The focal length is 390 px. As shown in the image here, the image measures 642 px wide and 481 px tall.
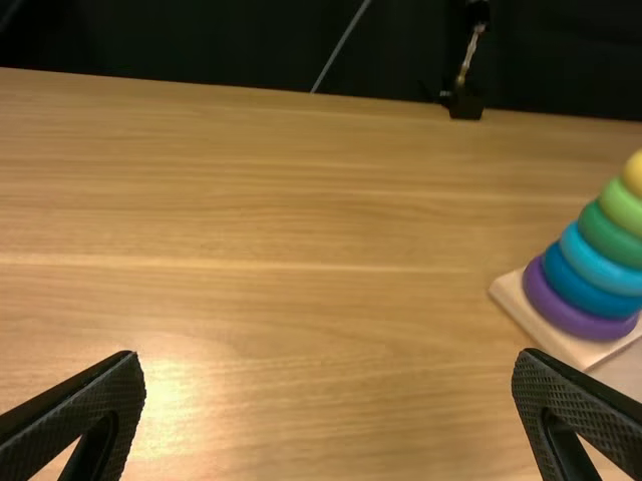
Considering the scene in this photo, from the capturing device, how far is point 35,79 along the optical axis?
50.7 cm

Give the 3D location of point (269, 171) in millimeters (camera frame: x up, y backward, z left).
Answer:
(70, -414, 58)

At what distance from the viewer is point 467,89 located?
571mm

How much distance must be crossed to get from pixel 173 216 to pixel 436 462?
0.900 ft

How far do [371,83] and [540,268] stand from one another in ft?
1.349

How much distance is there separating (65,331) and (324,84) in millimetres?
476

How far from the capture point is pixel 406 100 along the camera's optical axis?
654 millimetres

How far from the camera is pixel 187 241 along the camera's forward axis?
32.4 cm

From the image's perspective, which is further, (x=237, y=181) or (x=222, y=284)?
(x=237, y=181)

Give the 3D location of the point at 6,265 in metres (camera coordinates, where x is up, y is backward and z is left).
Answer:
(-0.019, -0.285, 0.233)

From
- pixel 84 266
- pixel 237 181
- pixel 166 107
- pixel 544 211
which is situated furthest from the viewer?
pixel 166 107

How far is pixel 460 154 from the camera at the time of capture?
0.494m

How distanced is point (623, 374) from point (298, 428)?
232 mm

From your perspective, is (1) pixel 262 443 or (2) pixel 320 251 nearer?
(1) pixel 262 443

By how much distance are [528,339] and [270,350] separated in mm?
191

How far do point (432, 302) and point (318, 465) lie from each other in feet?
0.490

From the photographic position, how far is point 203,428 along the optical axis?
0.218m

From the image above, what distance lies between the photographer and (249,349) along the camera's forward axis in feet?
0.847

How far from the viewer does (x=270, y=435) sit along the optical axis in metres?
0.219

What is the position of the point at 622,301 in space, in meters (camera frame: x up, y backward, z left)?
(-0.040, -0.247, -0.190)

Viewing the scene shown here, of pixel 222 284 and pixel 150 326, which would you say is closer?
pixel 150 326

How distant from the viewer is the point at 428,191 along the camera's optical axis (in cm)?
42.2

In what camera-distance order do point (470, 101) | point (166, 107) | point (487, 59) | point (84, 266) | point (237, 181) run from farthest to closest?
point (487, 59) > point (470, 101) > point (166, 107) > point (237, 181) > point (84, 266)
